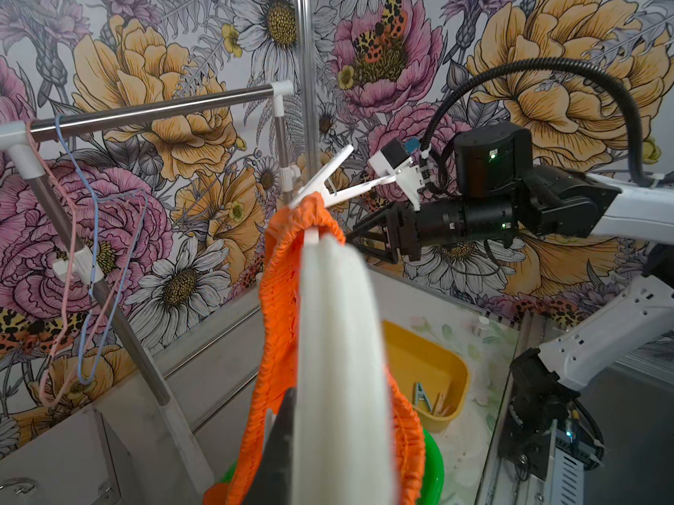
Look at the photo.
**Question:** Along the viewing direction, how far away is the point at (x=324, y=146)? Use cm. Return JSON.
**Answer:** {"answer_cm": 98.9}

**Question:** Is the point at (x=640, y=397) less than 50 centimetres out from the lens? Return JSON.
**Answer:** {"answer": false}

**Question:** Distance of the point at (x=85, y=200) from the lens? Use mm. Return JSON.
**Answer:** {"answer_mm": 516}

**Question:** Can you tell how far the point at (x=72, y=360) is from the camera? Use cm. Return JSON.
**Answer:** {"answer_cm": 57.3}

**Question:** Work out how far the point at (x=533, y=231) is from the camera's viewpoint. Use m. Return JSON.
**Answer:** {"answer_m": 0.350}

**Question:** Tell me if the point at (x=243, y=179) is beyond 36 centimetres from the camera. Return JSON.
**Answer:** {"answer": true}

